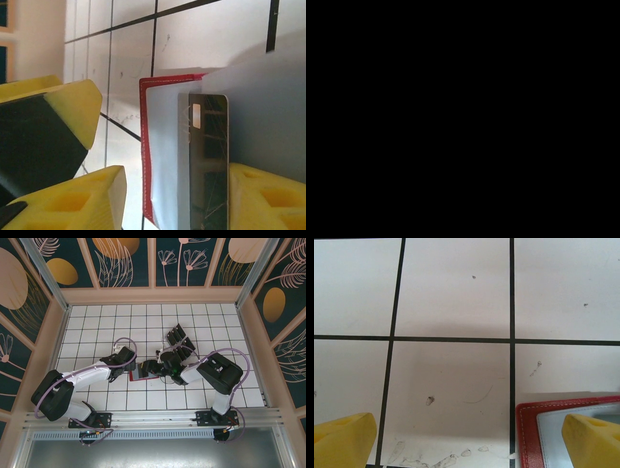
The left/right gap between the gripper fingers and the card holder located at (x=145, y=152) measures 0.020 m to the left.
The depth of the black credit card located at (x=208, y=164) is 0.103 m.
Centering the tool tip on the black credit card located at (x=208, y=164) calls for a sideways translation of 0.016 m to the right.
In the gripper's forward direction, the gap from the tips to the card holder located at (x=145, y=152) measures 0.071 m.
